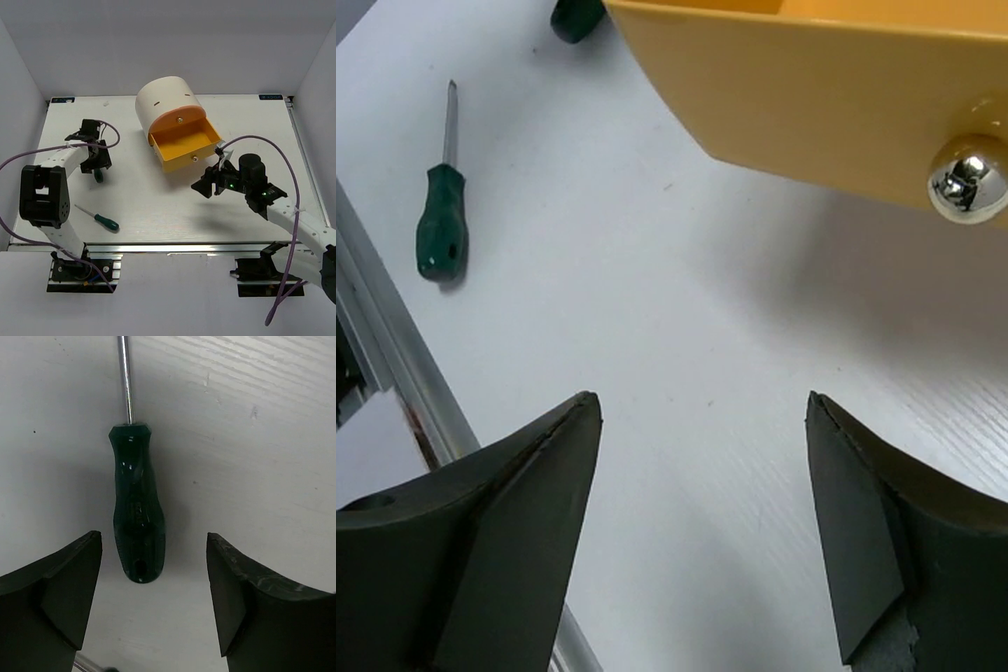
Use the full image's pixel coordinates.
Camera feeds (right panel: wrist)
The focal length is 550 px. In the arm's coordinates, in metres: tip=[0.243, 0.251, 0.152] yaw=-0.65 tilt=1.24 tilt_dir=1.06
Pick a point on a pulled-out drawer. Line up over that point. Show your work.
Pulled-out drawer: pixel (908, 84)
Spot straight below the gripper: (812, 463)
Error right in the picture ≈ 0.062 m
Error up in the picture ≈ 0.069 m
Picture right, in the arm's axes = (cos(yaw), sin(yaw)) = (cos(-0.65), sin(-0.65)) = (0.796, -0.605)
Picture up, in the arm's axes = (-sin(yaw), cos(yaw)) = (0.605, 0.796)
Move = error right * picture right + error up * picture up = 0.062 * (0.796, -0.605) + 0.069 * (0.605, 0.796) = (0.091, 0.017) m
New position = tip + move = (0.243, 0.251) + (0.091, 0.017) = (0.334, 0.268) m
Distance to move = sqrt(0.091^2 + 0.017^2) = 0.093 m
Lined up before moving (within 0.02 m)? 0.093 >= 0.02, so no
